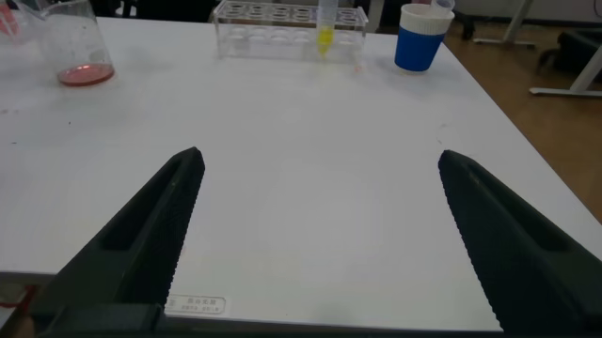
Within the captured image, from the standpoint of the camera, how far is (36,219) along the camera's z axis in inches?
10.27

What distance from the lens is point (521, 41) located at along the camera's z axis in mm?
2732

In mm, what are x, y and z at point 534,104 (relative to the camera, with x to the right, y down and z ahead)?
(1514, -436, 1935)

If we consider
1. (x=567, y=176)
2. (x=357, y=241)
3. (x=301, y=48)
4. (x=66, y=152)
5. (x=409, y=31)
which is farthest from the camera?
(x=567, y=176)

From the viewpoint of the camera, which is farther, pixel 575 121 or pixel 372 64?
pixel 575 121

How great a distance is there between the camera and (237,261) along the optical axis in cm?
24.2

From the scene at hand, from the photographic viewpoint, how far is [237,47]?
515 millimetres

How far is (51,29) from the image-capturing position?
1.197ft

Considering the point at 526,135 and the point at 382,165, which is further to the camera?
the point at 526,135

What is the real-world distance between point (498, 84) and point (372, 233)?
2.389 meters

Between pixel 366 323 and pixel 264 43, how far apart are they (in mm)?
451

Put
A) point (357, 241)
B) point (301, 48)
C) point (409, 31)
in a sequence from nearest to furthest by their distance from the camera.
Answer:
point (357, 241) < point (409, 31) < point (301, 48)

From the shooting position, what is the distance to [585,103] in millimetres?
1980

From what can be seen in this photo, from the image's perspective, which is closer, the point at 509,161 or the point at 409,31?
the point at 509,161

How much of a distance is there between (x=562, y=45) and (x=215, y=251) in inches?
119.78

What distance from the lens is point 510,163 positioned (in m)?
0.348

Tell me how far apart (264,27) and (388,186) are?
1.259 feet

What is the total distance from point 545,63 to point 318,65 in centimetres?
283.2

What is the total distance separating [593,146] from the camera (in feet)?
5.375

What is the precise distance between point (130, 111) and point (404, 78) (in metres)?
0.407

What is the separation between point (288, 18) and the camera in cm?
48.5

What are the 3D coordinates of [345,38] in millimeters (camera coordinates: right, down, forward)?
(83, -238, 536)

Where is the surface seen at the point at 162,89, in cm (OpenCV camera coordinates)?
(-19.4, -11.8, 43.1)
